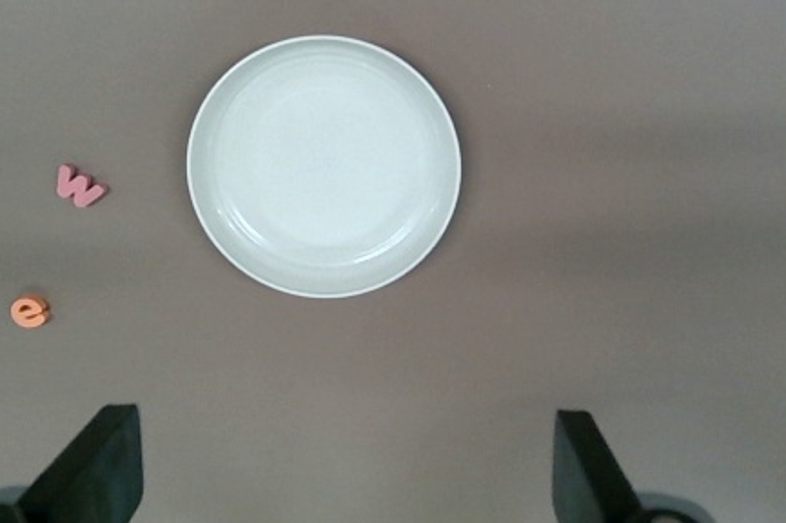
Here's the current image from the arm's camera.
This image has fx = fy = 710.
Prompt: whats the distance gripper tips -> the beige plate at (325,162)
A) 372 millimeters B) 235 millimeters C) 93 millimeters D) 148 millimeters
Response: A

